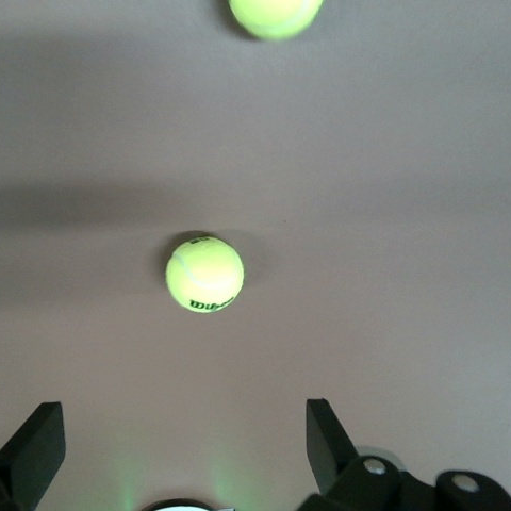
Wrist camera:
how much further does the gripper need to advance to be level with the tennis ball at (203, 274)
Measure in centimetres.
approximately 18.7 cm
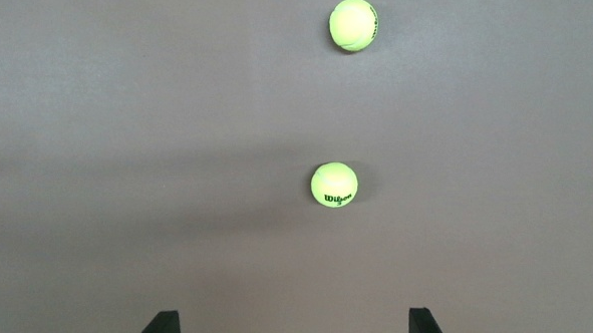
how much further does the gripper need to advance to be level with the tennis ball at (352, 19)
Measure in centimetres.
approximately 37.1 cm
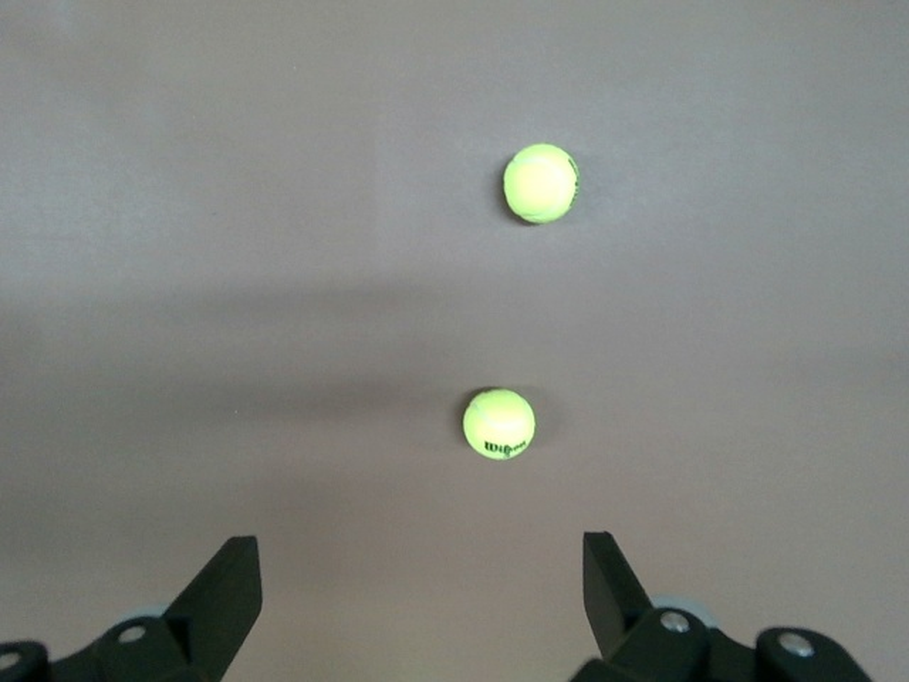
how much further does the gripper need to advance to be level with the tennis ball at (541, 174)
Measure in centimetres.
approximately 32.1 cm
